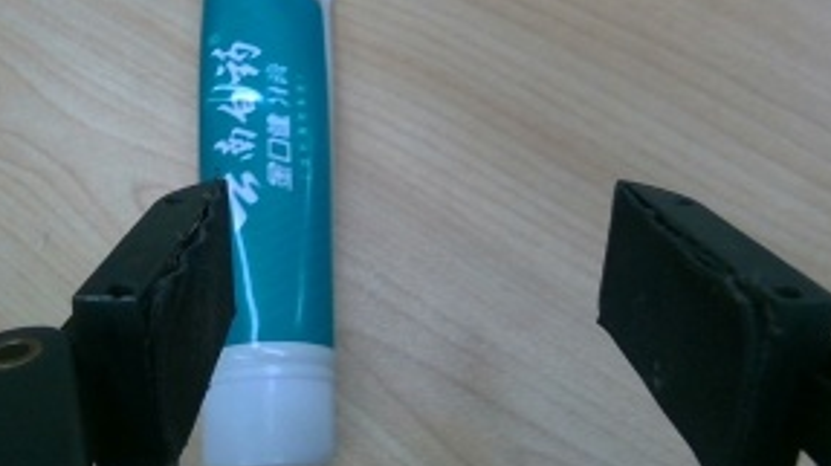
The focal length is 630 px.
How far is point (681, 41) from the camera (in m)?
0.193
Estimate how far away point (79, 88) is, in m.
0.183
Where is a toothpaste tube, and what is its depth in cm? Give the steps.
Pixel: (267, 108)
Edge pixels: (201, 154), (331, 154)
Span in pixels = 331 − 201 = 130 px
Actual span ≈ 3.2 cm
Distance from the camera = focal length × actual span ÷ span in pixels = 630 × 3.2 ÷ 130 = 15.5 cm
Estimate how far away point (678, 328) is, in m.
0.080
